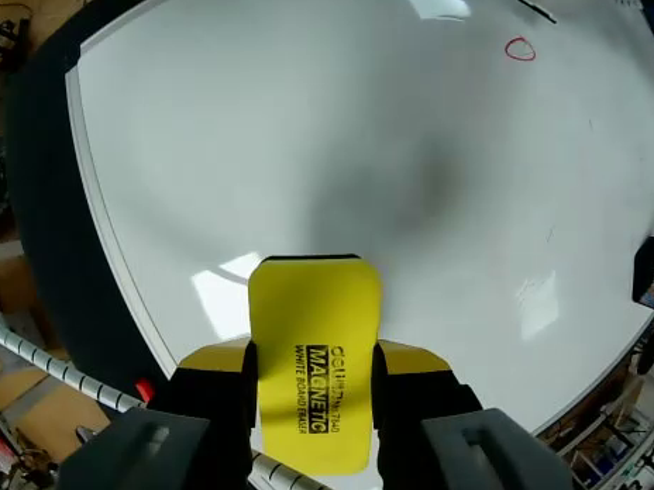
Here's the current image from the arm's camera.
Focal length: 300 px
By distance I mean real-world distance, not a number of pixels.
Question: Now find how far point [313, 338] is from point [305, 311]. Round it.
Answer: 1 cm.

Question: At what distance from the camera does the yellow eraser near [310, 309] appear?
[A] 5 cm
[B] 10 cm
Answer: [B] 10 cm

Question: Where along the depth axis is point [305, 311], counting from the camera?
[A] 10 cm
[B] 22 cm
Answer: [A] 10 cm

